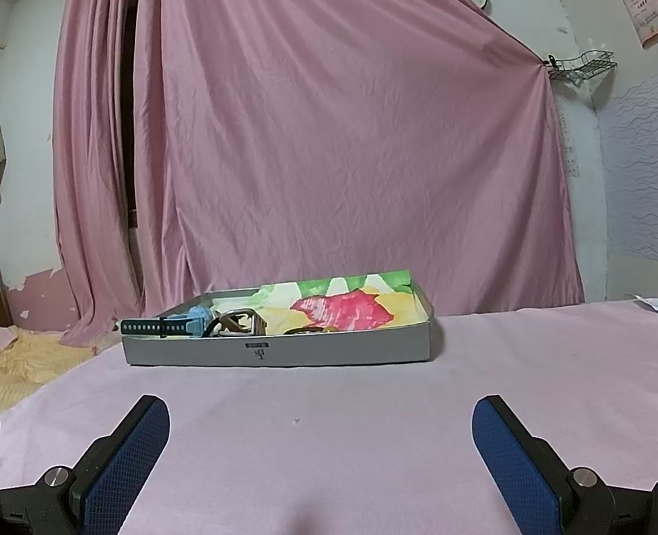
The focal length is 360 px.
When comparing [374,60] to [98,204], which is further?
[98,204]

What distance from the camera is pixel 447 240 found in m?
1.137

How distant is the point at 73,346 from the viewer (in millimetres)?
1431

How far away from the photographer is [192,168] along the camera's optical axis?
3.851ft

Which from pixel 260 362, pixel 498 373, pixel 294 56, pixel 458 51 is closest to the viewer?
pixel 498 373

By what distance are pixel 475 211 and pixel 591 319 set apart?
31.92 inches

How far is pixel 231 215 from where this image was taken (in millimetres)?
1184

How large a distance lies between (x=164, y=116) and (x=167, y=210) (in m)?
0.391

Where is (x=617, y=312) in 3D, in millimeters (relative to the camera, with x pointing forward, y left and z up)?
(361, -379, -50)

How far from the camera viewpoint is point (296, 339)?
0.326 metres

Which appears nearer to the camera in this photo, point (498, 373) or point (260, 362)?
point (498, 373)

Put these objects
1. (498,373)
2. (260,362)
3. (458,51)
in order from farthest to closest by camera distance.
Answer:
(458,51) > (260,362) > (498,373)

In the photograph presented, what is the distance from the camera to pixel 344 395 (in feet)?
0.902

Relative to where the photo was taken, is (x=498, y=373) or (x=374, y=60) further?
(x=374, y=60)

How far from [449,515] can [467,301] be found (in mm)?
1043

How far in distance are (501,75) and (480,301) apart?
799 mm

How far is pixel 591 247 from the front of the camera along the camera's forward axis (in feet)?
3.739

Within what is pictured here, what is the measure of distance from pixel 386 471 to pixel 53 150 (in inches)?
82.68

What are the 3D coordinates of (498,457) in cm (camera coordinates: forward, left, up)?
(8.5, -4.9, -5.3)

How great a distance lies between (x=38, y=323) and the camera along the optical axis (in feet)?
5.757

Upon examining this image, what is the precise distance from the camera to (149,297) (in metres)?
1.255

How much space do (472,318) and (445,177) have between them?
31.94 inches

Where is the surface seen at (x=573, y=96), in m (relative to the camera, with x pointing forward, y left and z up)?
(1.073, -0.963, 0.695)
